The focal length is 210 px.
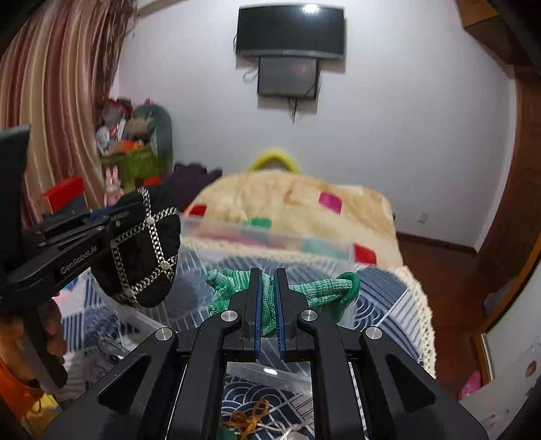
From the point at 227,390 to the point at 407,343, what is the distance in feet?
0.63

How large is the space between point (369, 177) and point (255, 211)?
1.09 meters

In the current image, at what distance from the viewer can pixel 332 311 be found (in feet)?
0.40

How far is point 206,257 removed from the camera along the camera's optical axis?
311 mm

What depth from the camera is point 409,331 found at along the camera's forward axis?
17.4 centimetres

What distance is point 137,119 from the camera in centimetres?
134.7

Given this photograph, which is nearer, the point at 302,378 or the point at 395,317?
the point at 302,378

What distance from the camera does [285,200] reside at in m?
0.67

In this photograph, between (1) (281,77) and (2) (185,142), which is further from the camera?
(2) (185,142)

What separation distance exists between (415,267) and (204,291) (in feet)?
5.19

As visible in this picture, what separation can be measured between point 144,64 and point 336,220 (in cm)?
201.7

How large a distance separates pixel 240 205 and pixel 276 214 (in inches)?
5.05

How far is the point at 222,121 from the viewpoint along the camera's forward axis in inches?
55.04

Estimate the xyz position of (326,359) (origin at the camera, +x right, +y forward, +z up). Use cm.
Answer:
(1.9, 5.3, -4.2)

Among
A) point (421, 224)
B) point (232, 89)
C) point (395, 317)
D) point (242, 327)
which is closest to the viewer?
point (242, 327)

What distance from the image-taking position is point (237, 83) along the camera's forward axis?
122.8 centimetres

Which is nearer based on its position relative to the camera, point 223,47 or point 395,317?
point 395,317

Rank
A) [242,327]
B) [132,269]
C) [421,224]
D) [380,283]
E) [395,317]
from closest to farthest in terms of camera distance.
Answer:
[242,327]
[132,269]
[395,317]
[380,283]
[421,224]

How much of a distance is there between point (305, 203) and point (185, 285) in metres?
0.48

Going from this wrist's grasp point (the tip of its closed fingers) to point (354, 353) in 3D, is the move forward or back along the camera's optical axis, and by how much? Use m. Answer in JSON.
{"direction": "back", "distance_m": 0.068}

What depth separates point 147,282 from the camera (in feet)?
0.52

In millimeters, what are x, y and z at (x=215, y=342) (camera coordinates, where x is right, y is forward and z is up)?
(-17, 62, -40)

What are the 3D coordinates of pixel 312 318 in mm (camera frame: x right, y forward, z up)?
(18, 73, -36)

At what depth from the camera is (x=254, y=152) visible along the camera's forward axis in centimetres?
147.7

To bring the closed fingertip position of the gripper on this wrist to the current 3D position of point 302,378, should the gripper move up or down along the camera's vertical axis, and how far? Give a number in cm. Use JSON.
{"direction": "down", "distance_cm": 6.4}

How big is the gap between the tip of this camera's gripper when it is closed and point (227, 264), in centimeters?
17.9

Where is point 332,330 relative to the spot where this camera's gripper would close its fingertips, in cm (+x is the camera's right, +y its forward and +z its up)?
(2.4, -6.3, -0.2)
